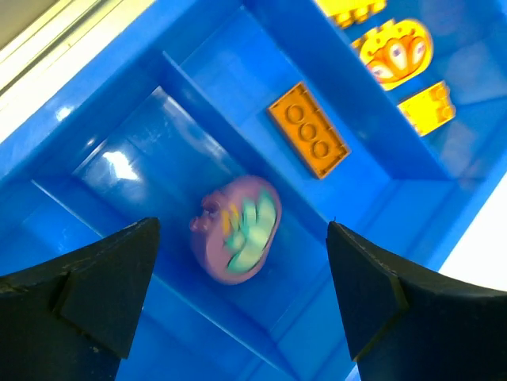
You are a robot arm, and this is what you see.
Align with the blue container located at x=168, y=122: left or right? left
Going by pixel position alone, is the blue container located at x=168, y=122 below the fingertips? no
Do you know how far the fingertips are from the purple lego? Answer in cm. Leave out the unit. 3.9
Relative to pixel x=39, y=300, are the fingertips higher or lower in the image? higher
